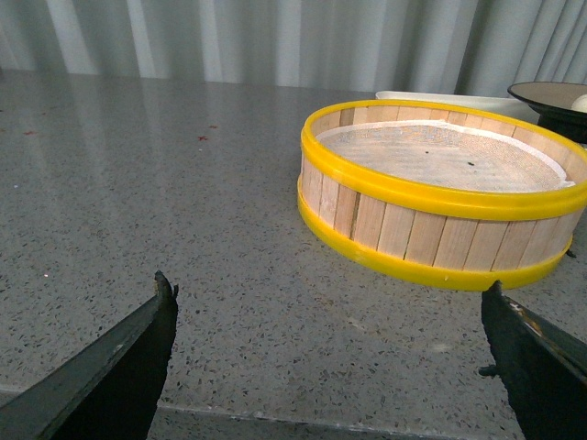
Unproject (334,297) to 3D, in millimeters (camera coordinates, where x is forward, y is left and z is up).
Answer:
(218, -24, -43)

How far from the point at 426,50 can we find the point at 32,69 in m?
0.807

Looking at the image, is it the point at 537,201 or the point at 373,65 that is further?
the point at 373,65

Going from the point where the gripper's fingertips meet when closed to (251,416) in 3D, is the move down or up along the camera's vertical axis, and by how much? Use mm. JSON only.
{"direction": "down", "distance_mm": 59}

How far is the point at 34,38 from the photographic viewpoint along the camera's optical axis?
0.720m

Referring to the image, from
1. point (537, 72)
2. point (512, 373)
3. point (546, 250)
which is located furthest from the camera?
point (537, 72)

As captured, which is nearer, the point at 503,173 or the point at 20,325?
the point at 20,325

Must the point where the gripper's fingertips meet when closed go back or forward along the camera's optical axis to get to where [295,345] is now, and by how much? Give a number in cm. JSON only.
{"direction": "forward", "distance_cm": 8.4}

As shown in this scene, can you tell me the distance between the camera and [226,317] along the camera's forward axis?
0.201 metres

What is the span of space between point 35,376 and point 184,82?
69.3 cm

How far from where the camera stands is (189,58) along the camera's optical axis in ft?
2.381

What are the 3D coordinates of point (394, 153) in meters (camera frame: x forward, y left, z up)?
(0.357, -0.099, 0.070)

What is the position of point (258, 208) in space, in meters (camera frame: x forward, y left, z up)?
(0.307, 0.029, 0.014)

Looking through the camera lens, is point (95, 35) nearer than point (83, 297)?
No

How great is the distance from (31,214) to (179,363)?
8.00 inches

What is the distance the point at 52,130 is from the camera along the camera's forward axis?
1.494 feet

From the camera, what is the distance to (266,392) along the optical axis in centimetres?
16.3

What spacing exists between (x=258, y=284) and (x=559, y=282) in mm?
196

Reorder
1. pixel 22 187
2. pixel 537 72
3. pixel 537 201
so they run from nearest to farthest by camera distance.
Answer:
pixel 537 201
pixel 22 187
pixel 537 72

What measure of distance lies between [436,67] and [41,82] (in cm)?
76.8

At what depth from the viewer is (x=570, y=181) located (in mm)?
274

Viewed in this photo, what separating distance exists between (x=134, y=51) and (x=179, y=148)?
1.393 feet

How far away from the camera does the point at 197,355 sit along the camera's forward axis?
0.179m

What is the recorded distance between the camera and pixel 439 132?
1.255 ft

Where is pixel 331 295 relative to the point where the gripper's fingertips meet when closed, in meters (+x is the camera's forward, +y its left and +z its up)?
(0.117, -0.014, -0.020)

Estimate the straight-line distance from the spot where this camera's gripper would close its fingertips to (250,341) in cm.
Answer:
9.8

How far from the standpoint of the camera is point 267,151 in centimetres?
42.1
